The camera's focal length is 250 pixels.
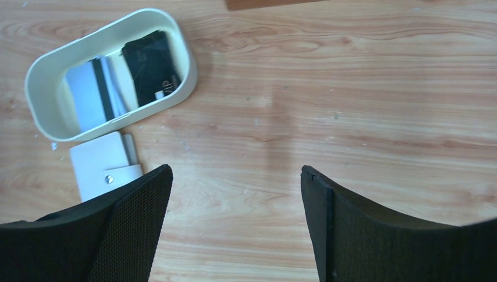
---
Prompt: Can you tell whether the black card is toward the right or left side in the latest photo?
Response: left

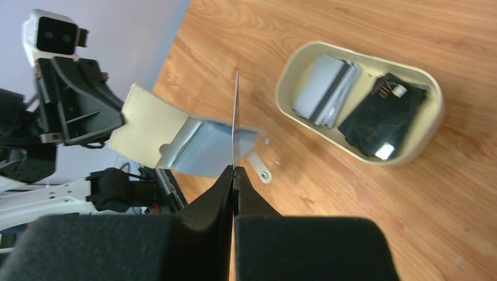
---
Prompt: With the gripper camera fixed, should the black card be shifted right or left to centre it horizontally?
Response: left

